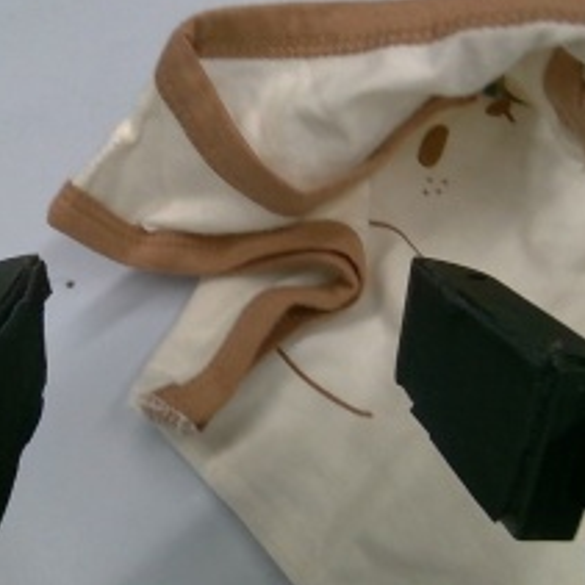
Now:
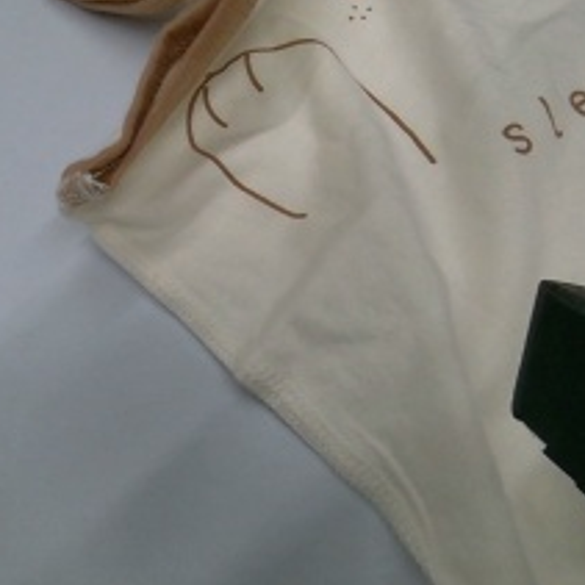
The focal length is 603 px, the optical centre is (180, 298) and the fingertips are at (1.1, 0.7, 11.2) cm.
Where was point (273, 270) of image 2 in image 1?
[336, 473]
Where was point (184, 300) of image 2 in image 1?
[243, 499]
